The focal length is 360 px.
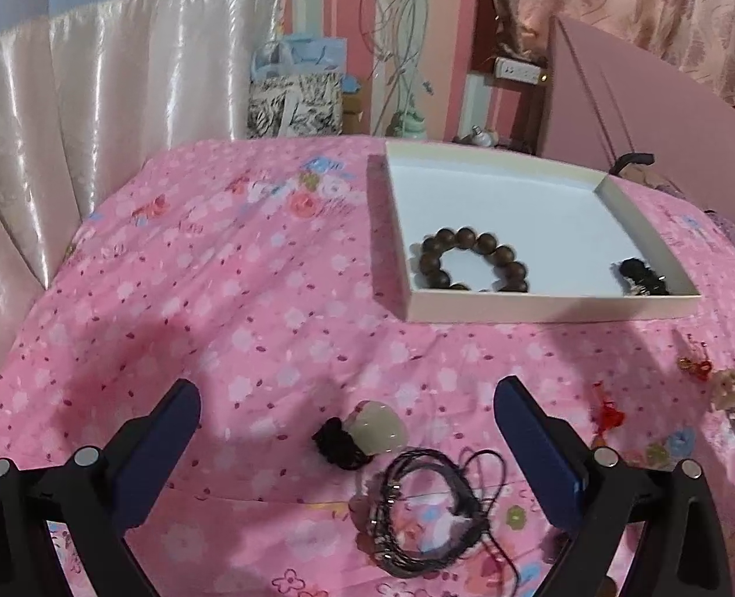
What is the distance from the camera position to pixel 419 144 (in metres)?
0.390

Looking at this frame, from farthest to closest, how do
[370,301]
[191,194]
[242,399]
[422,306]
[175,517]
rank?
[191,194], [370,301], [422,306], [242,399], [175,517]

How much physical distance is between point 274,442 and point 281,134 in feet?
1.913

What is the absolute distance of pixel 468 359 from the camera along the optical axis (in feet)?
0.775

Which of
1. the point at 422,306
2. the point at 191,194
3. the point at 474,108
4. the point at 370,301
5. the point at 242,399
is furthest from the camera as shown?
the point at 474,108

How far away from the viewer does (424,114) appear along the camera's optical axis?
3.332ft

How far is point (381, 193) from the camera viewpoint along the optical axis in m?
0.363

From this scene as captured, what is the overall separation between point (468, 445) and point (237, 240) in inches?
9.40

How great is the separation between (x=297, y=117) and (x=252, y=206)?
40.4 cm

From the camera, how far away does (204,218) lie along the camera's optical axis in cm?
30.5

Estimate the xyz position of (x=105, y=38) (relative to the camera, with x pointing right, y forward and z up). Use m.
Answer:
(-0.276, 0.228, 0.277)

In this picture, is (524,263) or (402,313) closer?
(402,313)

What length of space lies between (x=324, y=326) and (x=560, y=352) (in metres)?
0.178

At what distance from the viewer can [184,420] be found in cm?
9.0

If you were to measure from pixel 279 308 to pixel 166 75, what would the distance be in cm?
41.7

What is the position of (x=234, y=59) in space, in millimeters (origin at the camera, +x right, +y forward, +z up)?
(-197, 431, 363)

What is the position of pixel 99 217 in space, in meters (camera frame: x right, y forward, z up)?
(-0.287, 0.301, 0.085)

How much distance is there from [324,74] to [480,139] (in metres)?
0.583

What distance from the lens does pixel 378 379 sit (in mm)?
221

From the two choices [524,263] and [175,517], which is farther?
[524,263]

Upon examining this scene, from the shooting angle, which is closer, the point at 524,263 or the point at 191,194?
the point at 524,263

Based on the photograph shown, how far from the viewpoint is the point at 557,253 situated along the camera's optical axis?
1.062 ft

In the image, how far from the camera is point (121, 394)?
0.599 feet
